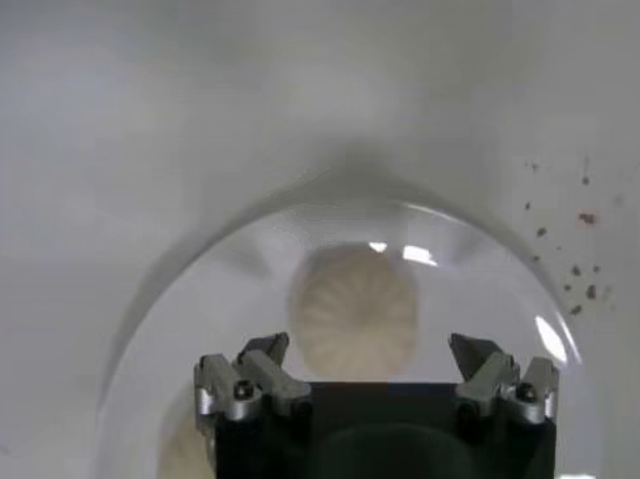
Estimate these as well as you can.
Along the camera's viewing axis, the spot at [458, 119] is 31.3 cm out.
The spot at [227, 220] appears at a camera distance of 29.3 cm.
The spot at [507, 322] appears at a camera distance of 28.8 cm.
